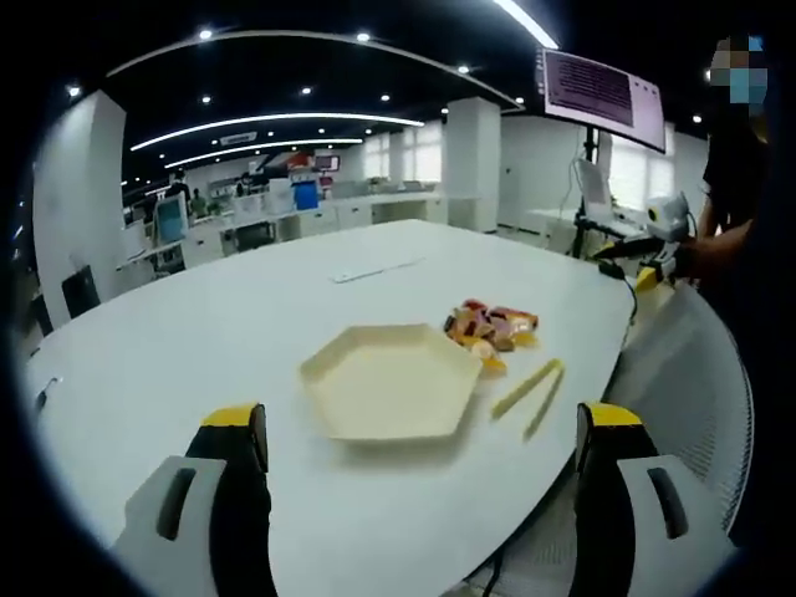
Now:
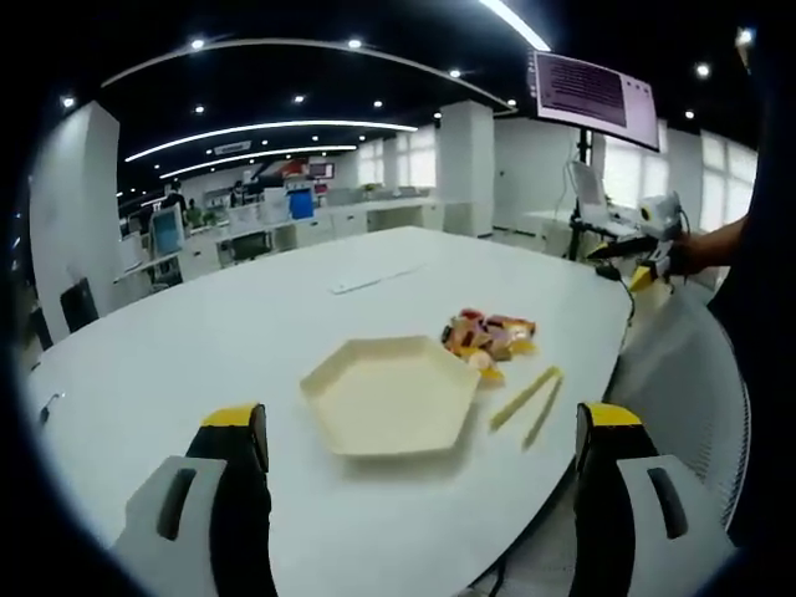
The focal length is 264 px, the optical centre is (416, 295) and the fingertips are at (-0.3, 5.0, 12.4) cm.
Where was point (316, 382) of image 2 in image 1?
[316, 367]
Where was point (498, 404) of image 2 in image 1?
[499, 393]
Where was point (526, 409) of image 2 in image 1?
[528, 399]
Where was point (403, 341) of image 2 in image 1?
[404, 329]
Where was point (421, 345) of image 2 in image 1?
[422, 333]
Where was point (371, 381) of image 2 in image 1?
[371, 367]
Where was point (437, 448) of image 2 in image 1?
[436, 435]
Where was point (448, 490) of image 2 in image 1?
[446, 478]
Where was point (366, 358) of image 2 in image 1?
[366, 345]
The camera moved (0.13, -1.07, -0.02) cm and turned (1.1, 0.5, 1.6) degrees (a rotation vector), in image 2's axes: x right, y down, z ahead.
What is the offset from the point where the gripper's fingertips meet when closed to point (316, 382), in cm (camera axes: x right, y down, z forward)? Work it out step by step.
Match in image 1: (316, 367)
Lens distortion: small
With the camera's turn undone = (316, 367) rotated by (-1.1, -0.5, -1.6) degrees = (315, 376)
Disparity in y = 376 − 382 = -6 px, too small to triangulate
Estimated depth ≈ 30.8 cm
Right of the camera ≈ -12.8 cm
Down from the camera ≈ 11.2 cm
Offset = (right, down, depth) − fingertips = (-12.8, 11.2, 30.8) − (-0.3, 5.0, 12.4) = (-12.5, 6.2, 18.4) cm
Between the fingers? no
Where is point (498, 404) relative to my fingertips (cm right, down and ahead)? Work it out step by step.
Match in image 1: (499, 393)
Lens distortion: small
With the camera's turn undone = (499, 393) rotated by (-1.1, -0.5, -1.6) degrees = (500, 396)
Disparity in y = 396 − 404 = -8 px, too small to triangulate
Estimated depth ≈ 29.7 cm
Right of the camera ≈ 10.2 cm
Down from the camera ≈ 13.6 cm
Offset = (right, down, depth) − fingertips = (10.2, 13.6, 29.7) − (-0.3, 5.0, 12.4) = (10.5, 8.6, 17.3) cm
Between the fingers? no
